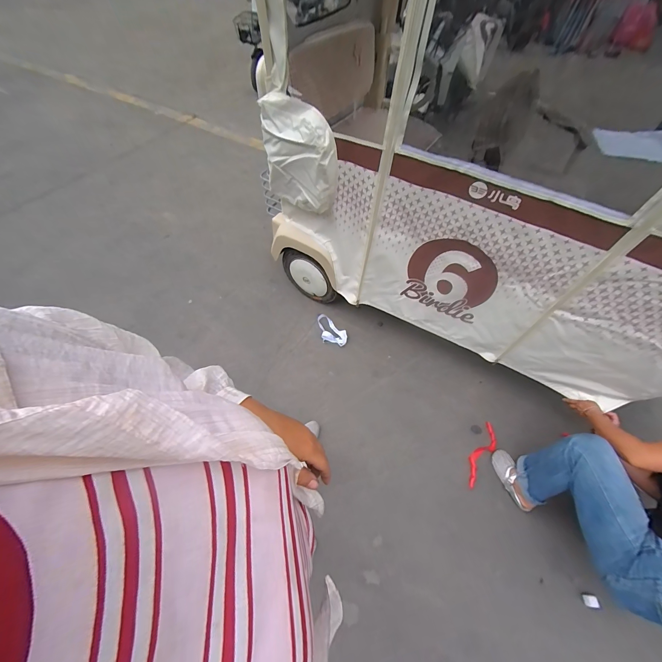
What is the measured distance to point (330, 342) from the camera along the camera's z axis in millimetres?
1681

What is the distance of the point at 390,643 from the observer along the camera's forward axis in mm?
1042

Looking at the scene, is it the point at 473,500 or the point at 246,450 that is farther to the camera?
the point at 473,500

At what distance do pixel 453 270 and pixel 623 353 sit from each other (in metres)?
0.635

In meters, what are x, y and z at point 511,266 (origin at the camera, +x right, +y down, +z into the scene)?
(0.628, -0.224, 1.008)

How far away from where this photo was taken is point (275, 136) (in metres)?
1.068

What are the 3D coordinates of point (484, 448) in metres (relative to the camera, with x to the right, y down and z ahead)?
(0.723, 0.553, 1.360)

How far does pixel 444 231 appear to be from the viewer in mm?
1051

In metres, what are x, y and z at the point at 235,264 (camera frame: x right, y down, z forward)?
(-0.696, -0.486, 2.102)

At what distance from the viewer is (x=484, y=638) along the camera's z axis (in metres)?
1.035

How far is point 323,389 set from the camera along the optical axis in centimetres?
154.1

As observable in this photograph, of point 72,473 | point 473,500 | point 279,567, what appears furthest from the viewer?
point 473,500

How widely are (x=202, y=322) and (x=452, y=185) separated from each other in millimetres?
1512

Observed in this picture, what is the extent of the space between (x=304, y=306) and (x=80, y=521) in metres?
1.673

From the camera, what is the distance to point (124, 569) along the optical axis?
15.9cm

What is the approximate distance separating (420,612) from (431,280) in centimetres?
129.0

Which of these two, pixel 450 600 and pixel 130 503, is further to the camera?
pixel 450 600

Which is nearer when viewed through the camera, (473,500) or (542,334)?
(542,334)

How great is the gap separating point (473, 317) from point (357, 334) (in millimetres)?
658

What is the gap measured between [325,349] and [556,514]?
1258mm

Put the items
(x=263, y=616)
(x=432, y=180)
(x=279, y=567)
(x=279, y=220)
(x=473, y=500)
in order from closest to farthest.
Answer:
1. (x=263, y=616)
2. (x=279, y=567)
3. (x=432, y=180)
4. (x=473, y=500)
5. (x=279, y=220)

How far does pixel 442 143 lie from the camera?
5.219ft

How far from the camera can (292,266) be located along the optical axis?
1.670m
